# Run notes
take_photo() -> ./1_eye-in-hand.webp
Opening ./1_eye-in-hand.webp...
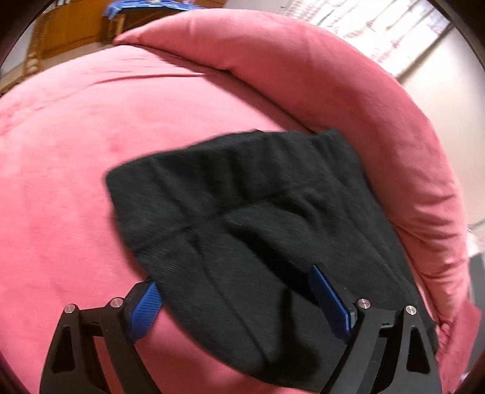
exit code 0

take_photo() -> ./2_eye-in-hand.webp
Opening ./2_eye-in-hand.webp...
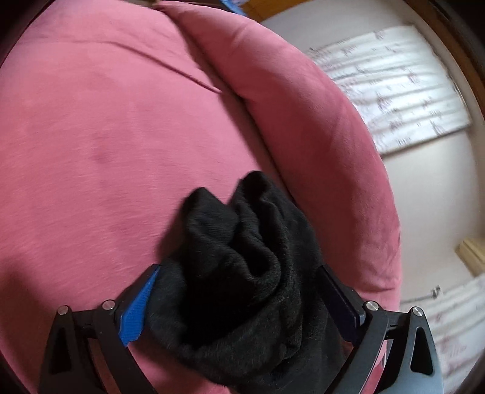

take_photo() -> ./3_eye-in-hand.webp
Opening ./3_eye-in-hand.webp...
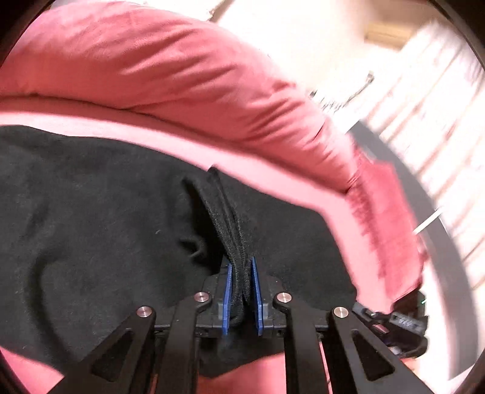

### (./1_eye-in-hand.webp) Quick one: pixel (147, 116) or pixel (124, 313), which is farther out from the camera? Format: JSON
{"answer": "pixel (147, 116)"}

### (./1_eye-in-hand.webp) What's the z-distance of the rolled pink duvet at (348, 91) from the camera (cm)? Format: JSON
{"answer_cm": 16.6}

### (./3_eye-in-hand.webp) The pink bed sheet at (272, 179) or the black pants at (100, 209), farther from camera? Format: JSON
{"answer": "pink bed sheet"}

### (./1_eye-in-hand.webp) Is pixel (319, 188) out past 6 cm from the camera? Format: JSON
{"answer": true}

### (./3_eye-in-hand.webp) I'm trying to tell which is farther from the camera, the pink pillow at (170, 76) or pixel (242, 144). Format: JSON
{"answer": "pixel (242, 144)"}

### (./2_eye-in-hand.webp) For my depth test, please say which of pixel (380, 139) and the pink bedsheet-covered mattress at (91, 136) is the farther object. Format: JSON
{"answer": "pixel (380, 139)"}

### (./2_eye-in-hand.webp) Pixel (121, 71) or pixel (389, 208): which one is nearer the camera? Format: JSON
{"answer": "pixel (121, 71)"}

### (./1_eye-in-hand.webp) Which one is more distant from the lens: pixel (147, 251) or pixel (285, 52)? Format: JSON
{"answer": "pixel (285, 52)"}

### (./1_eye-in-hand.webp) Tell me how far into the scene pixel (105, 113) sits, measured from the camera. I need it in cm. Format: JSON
{"answer_cm": 15.3}

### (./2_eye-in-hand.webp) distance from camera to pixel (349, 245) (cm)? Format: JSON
{"answer_cm": 29.7}

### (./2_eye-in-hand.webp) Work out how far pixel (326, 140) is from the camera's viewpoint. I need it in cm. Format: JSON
{"answer_cm": 24.8}

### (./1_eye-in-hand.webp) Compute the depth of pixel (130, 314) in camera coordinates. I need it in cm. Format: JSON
{"answer_cm": 6.3}

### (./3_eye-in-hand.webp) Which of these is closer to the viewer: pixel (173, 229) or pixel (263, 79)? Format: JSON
{"answer": "pixel (173, 229)"}

